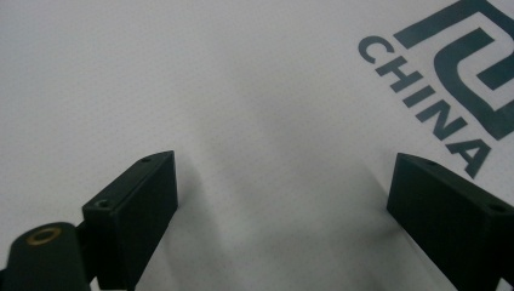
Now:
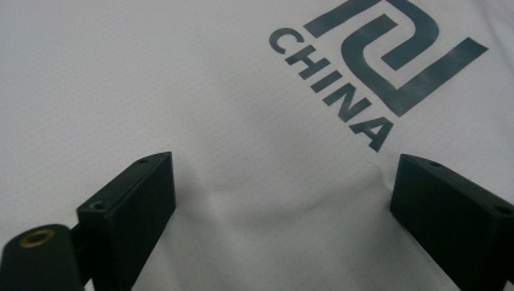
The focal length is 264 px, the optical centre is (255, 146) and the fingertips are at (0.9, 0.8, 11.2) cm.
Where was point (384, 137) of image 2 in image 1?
[481, 162]
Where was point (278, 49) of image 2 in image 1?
[367, 57]
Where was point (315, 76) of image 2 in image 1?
[407, 90]
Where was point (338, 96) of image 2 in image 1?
[432, 113]
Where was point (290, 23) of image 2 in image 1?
[379, 31]
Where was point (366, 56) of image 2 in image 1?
[461, 72]
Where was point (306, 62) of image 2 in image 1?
[397, 74]
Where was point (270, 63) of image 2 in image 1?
[360, 72]
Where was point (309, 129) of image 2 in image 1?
[403, 145]
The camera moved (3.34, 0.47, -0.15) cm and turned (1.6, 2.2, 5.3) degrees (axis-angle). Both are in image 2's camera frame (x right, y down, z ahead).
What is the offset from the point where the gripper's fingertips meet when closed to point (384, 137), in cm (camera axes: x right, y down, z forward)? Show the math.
Match in image 1: (481, 162)
Lens distortion: small
Corrected for the turn = (481, 162) rotated by (-1.6, -2.2, -5.3) degrees = (465, 149)
Shift in x = 465 − 384 = 81 px
Pixels from centre = 465 − 255 = 210 px
Depth = (focal length × move right − pixels from centre × move ahead) ÷ shift = (264 × 3.34 − 210 × (-0.15)) ÷ 81 = (881.76 − (-31.5)) ÷ 81 = 913.26 ÷ 81 = 11.3 cm
Right of the camera = (x − centre x) × depth ÷ focal length = (384 − 255) × 11.3 ÷ 264 = 5.5 cm
Down from the camera = (y − centre y) × depth ÷ focal length = (137 − 146) × 11.3 ÷ 264 = -0.4 cm
From the fingertips = (right, down, depth) − fingertips = (5.5, -0.4, 11.3) − (0.9, 0.8, 11.2) = (4.6, -1.2, 0.1) cm
Would the fingertips close on that exact spot? maybe
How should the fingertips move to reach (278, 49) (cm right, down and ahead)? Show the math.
Match in image 1: (367, 57)
Lens distortion: small
Corrected for the turn = (367, 57) rotated by (-1.6, -2.2, -5.3) degrees = (346, 57)
Shift in x = 346 − 278 = 68 px
Pixels from centre = 346 − 255 = 91 px
Depth = (focal length × move right − pixels from centre × move ahead) ÷ shift = (264 × 3.34 − 91 × (-0.15)) ÷ 68 = (881.76 − (-13.65)) ÷ 68 = 895.41 ÷ 68 = 13.2 cm
Right of the camera = (x − centre x) × depth ÷ focal length = (278 − 255) × 13.2 ÷ 264 = 1.1 cm
Down from the camera = (y − centre y) × depth ÷ focal length = (49 − 146) × 13.2 ÷ 264 = -4.8 cm
From the fingertips = (right, down, depth) − fingertips = (1.1, -4.8, 13.2) − (0.9, 0.8, 11.2) = (0.2, -5.6, 2.0) cm
Would the fingertips close on that exact spot? no
